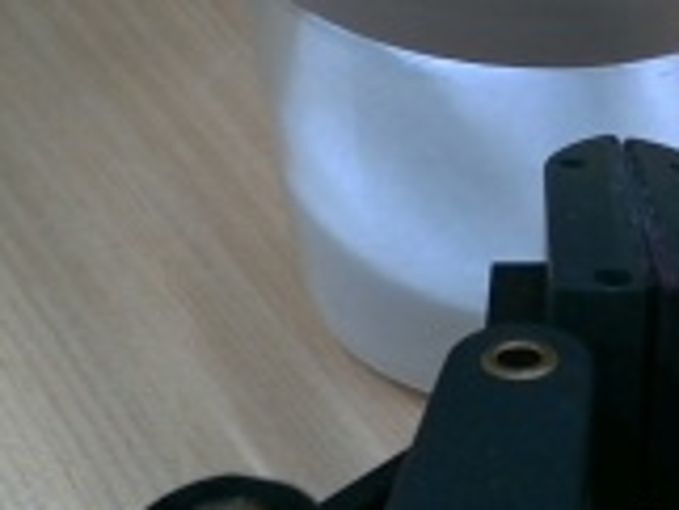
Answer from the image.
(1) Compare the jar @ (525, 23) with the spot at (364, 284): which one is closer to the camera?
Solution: the jar @ (525, 23)
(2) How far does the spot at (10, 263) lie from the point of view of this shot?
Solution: approx. 19 cm
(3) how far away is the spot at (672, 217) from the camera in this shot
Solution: approx. 9 cm
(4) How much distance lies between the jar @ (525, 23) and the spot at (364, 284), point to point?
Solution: approx. 6 cm
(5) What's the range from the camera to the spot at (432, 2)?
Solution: approx. 9 cm
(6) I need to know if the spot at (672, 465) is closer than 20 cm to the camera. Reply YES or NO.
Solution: YES
